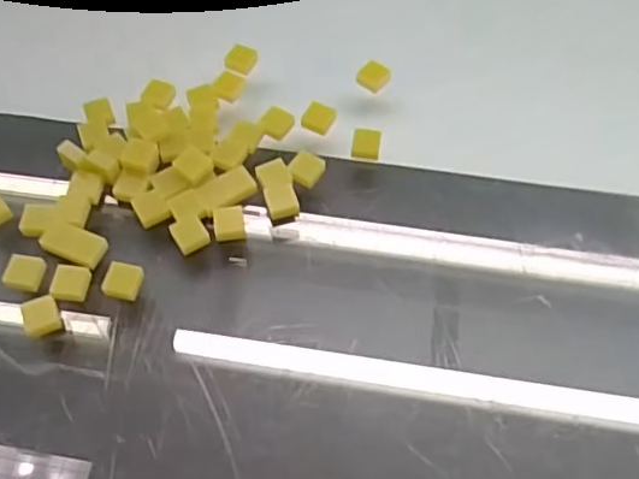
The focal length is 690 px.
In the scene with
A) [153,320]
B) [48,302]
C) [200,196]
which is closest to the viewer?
[48,302]

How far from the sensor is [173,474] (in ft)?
2.895

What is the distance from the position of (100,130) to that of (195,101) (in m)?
0.037

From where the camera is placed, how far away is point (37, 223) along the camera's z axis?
231 mm

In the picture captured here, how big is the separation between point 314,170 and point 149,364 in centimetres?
71.8

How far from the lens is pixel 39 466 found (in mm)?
2395

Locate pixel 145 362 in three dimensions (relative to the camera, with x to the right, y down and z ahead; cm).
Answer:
(-23.1, 16.3, 90.1)

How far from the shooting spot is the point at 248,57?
0.902ft

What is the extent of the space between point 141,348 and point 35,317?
72.8cm

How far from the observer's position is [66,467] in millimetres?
2377

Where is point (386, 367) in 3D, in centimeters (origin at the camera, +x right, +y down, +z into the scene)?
(8.5, 16.3, 87.5)

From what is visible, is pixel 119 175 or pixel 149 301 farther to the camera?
pixel 149 301

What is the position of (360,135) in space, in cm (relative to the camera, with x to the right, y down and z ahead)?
(1.5, -3.8, 25.2)

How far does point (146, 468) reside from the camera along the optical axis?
884 mm

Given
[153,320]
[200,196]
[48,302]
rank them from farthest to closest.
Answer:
1. [153,320]
2. [200,196]
3. [48,302]

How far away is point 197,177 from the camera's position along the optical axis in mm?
239

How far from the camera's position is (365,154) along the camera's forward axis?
0.251 m

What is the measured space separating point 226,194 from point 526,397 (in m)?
0.655

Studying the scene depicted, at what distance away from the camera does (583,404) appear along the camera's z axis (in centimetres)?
76.7

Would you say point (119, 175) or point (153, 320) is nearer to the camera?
point (119, 175)

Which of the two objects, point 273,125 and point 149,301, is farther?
point 149,301

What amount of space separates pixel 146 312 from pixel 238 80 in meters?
0.703
